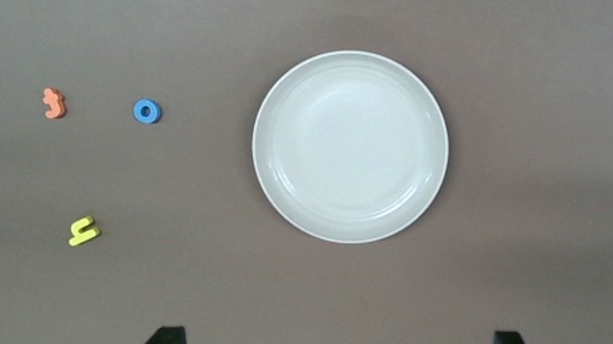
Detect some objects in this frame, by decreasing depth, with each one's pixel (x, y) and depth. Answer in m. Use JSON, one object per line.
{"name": "blue plastic ring", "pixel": [145, 110], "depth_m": 0.550}
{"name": "white plate", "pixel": [350, 147], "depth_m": 0.547}

